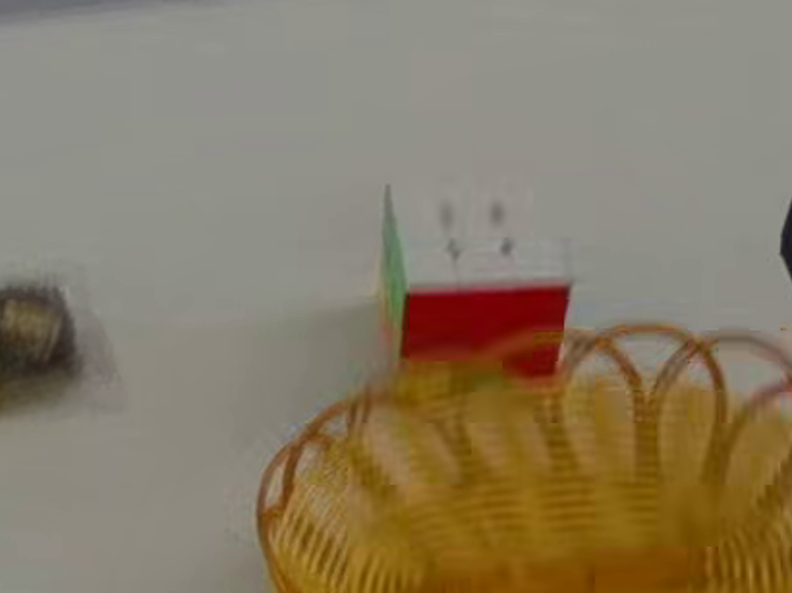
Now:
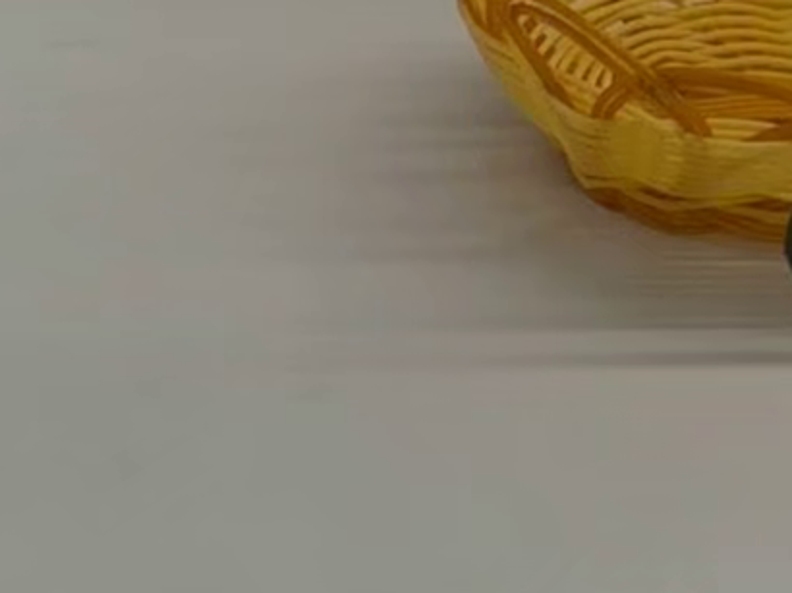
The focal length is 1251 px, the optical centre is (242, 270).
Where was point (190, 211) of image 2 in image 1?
out of view
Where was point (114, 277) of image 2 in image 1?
out of view
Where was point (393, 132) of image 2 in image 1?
out of view
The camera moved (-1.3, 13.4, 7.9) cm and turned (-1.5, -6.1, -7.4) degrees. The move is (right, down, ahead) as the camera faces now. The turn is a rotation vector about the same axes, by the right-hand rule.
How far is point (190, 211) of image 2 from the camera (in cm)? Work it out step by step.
In image 1: out of view, so can't triangulate
Depth ~ 27.7 cm
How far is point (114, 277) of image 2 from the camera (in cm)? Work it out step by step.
In image 1: out of view, so can't triangulate
Depth ~ 26.2 cm
